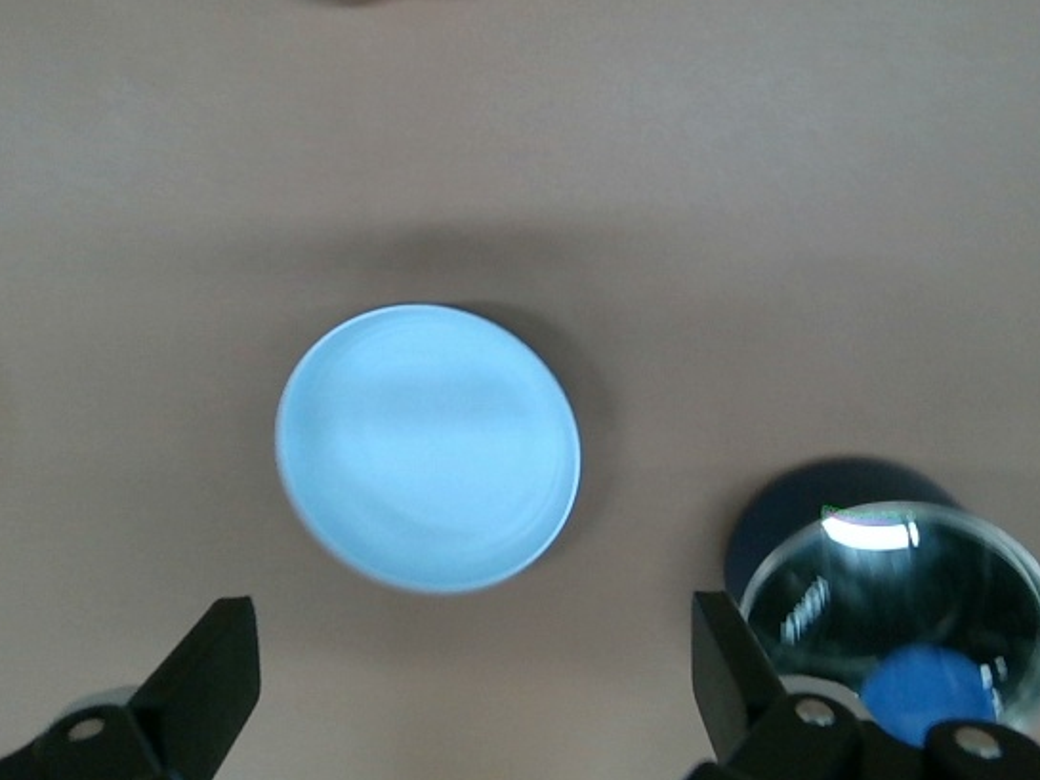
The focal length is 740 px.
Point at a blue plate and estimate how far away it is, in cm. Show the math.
Position in the image: (428, 435)
Edge pixels: (277, 449), (579, 449)
Apparent span = 579 - 277 = 302 px
Real span: about 19.7 cm
Distance = focal length * real span / apparent span = 740 * 19.7 / 302 = 48.3 cm
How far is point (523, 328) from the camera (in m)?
0.473
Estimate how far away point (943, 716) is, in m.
0.349
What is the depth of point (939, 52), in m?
0.408
